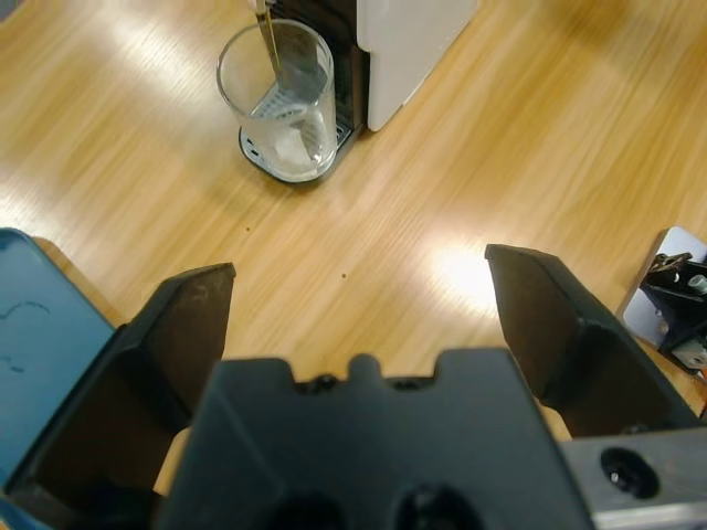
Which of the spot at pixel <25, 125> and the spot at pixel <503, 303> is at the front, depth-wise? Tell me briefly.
The closer one is the spot at pixel <503, 303>.
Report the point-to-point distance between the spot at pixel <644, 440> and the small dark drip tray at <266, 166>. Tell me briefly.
About 28.8 centimetres, straight-line.
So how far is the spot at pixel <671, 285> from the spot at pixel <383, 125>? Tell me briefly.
It comes to 28.4 centimetres.
